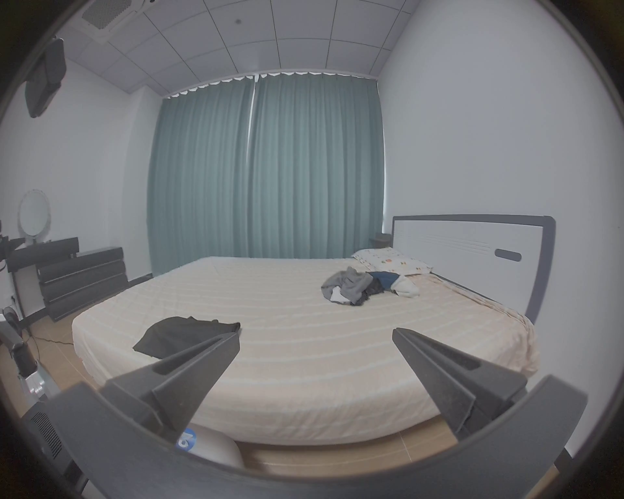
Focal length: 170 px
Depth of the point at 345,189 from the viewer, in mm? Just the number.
1928

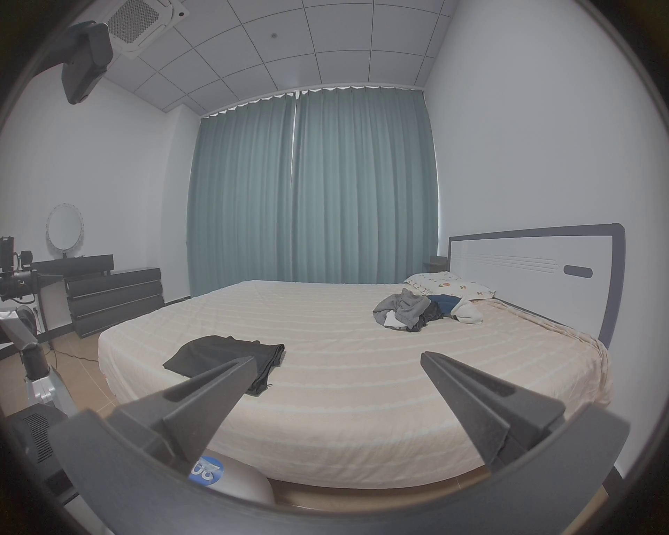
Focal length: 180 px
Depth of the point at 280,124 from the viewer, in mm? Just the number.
1876

